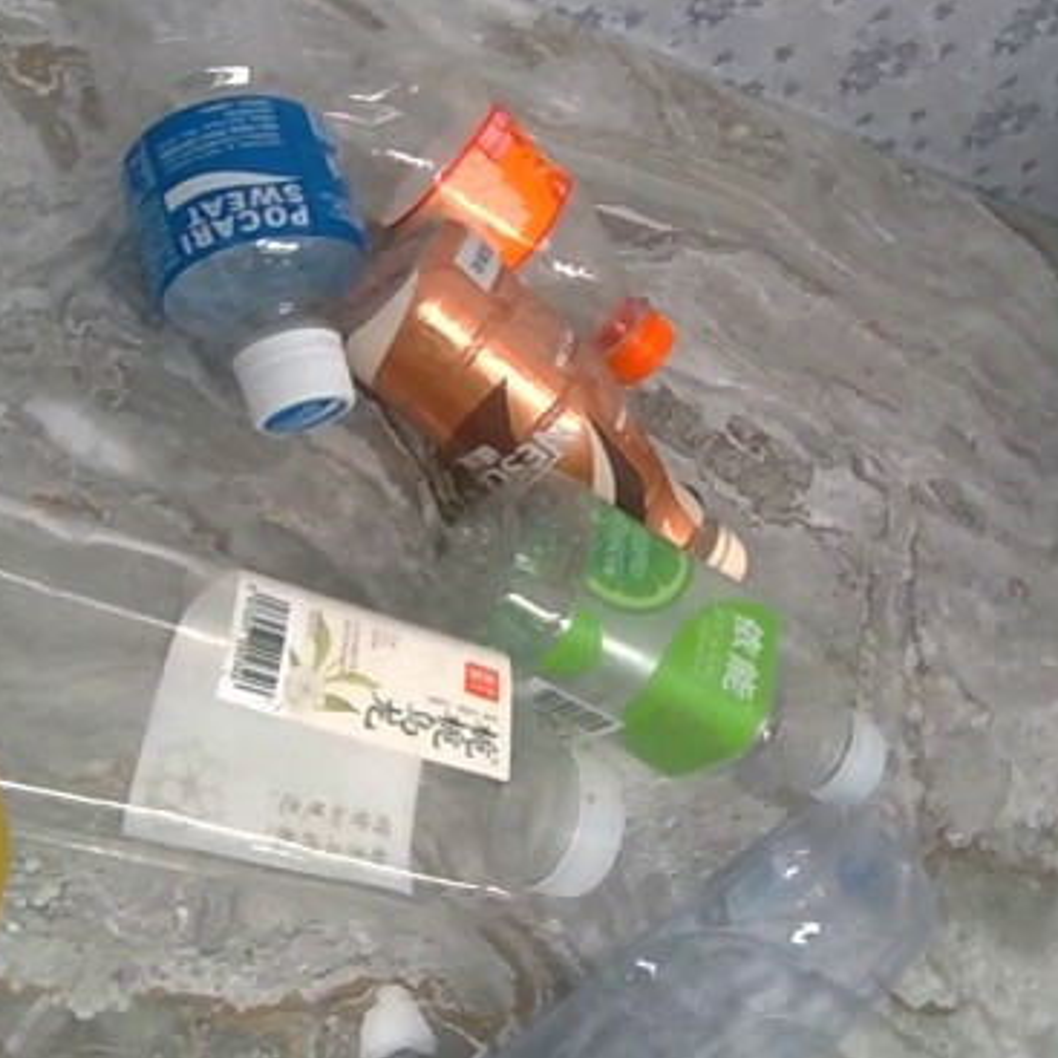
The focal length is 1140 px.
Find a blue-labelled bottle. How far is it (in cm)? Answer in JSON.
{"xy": [240, 203], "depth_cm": 30.8}
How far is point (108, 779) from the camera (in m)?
0.281
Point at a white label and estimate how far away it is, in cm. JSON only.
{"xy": [479, 260], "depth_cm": 34.1}
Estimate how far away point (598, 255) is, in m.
0.409
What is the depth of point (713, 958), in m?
0.357
